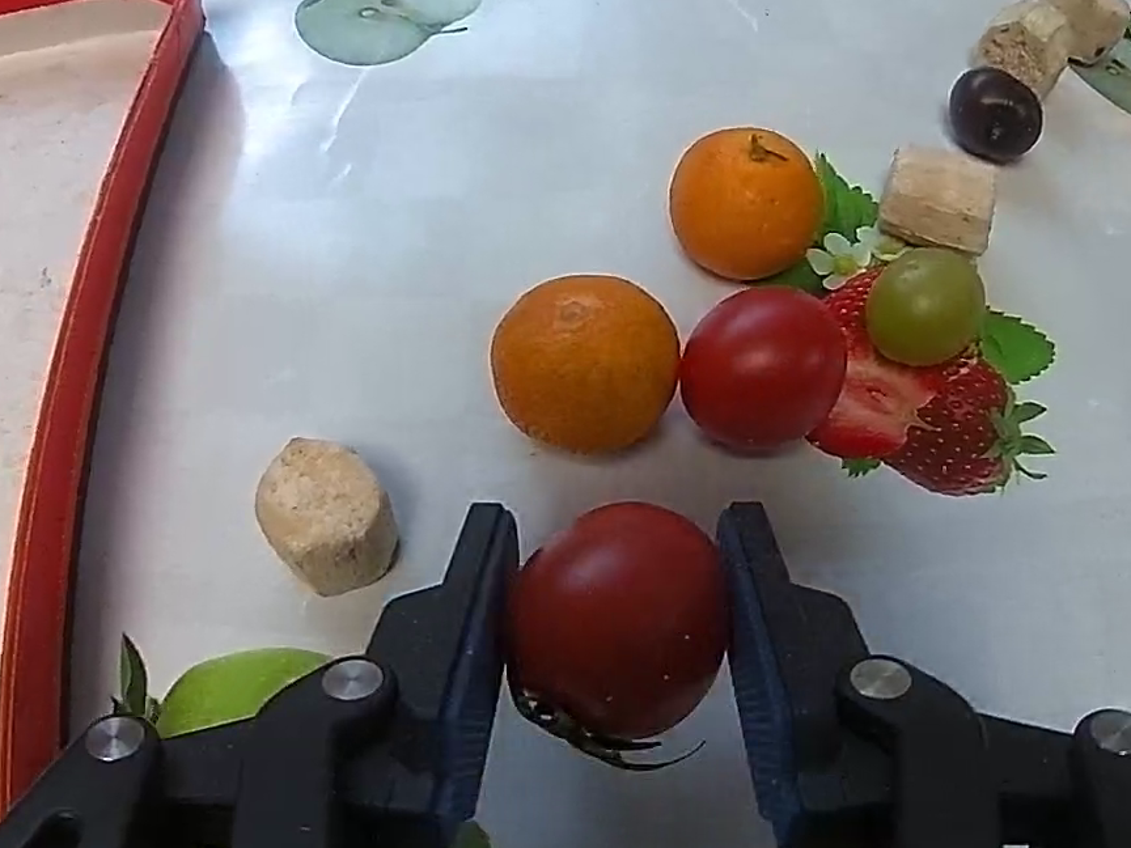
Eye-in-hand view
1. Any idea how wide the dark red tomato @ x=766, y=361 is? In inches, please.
roughly 1.2in
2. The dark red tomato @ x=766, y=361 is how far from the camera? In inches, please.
roughly 5.7in
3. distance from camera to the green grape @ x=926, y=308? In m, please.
roughly 0.163m
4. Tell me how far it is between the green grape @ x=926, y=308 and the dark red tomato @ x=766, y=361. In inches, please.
roughly 1.7in
